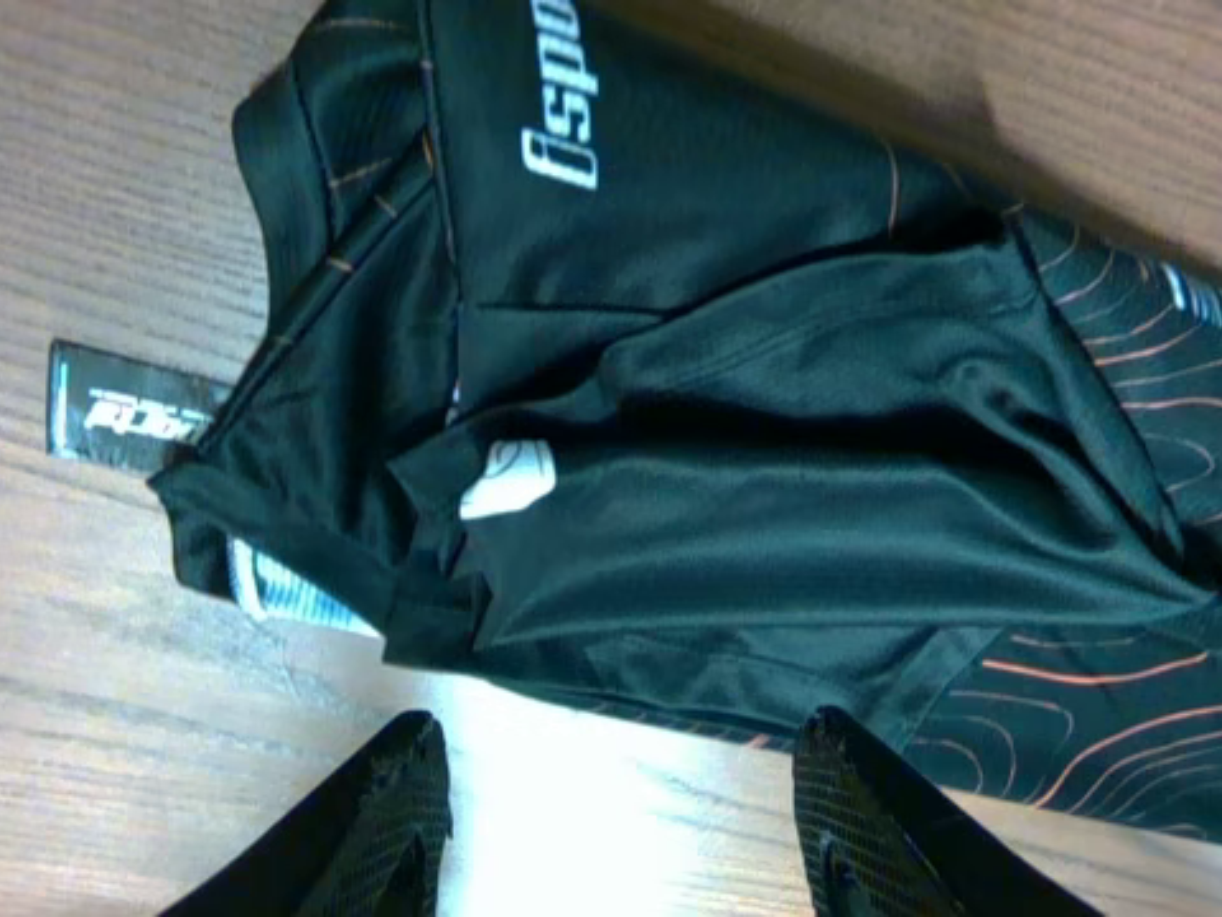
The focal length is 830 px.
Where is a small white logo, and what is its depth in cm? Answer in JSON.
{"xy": [502, 472], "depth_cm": 18.3}
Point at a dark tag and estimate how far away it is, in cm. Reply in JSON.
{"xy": [123, 406], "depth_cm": 20.0}
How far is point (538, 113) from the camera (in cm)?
15.4
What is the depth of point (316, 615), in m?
0.221
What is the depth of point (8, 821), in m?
0.262
